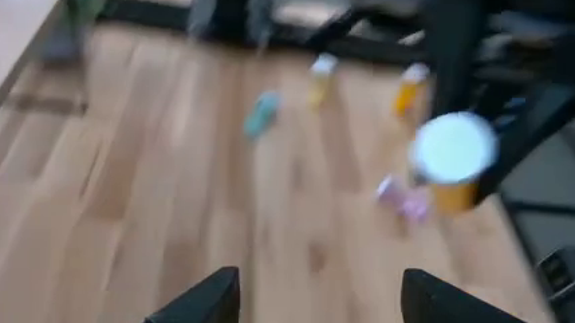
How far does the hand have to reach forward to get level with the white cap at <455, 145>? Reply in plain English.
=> Projected onto the approach axis, the distance from the fingertips to the white cap at <455, 145> comes to 75 millimetres.
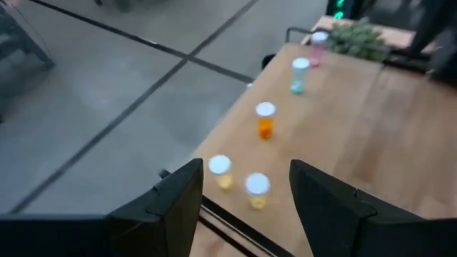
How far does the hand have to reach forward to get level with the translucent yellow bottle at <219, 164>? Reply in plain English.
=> Projected onto the approach axis, the distance from the fingertips to the translucent yellow bottle at <219, 164> comes to 158 millimetres.
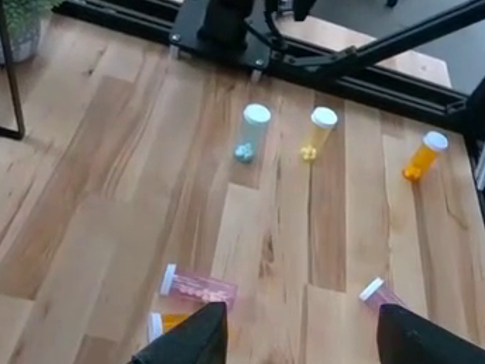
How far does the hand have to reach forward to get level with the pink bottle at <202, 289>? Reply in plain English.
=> Projected onto the approach axis, the distance from the fingertips to the pink bottle at <202, 289> comes to 271 millimetres.
